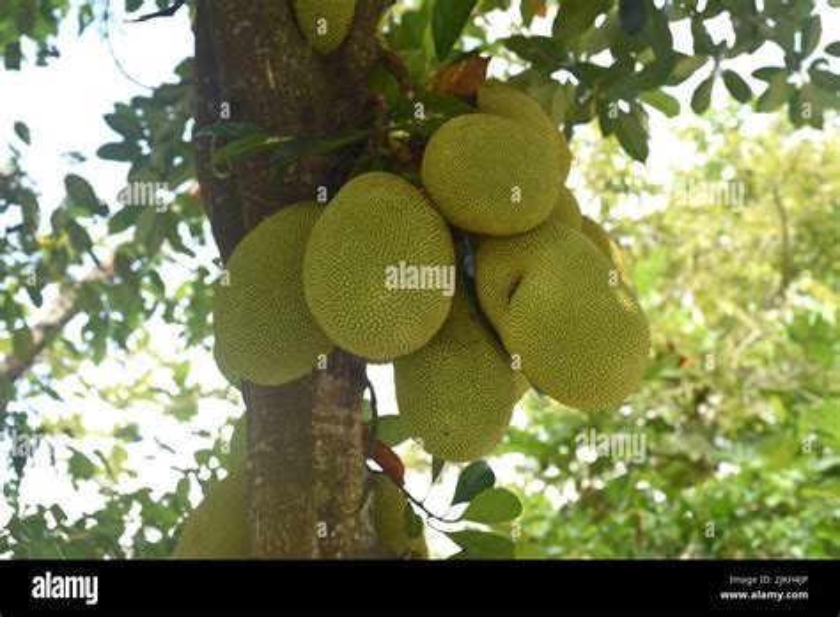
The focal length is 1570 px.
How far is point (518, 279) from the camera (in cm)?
263.1
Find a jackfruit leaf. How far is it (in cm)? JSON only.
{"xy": [461, 77], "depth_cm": 276.9}
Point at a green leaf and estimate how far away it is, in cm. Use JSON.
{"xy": [482, 545], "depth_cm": 269.3}
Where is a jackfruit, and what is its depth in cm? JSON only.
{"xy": [564, 316], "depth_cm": 253.6}
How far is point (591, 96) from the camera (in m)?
3.222
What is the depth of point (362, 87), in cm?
270.4
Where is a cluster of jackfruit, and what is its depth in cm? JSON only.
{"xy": [435, 296], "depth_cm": 251.7}
